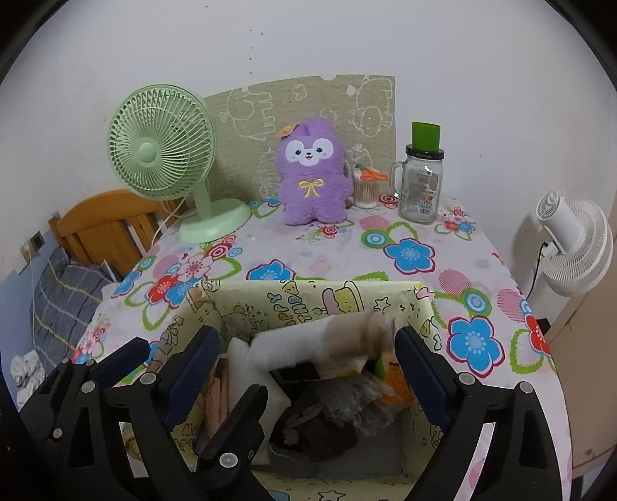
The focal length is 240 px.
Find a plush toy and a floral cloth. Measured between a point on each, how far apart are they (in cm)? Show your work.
Plush toy: at (313, 190), depth: about 40.7 cm
Floral cloth: at (482, 319), depth: about 23.1 cm
Gap across the image: about 28.7 cm
Depth gap = 40.7 - 23.1 = 17.6 cm
Distance = sqrt(gap across the image^2 + depth gap^2) = sqrt(28.7^2 + 17.6^2) = 33.7 cm
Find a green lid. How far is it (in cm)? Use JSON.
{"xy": [425, 134], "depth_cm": 31.6}
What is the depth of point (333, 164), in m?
0.41
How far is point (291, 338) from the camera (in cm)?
14.1
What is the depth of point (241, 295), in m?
0.19
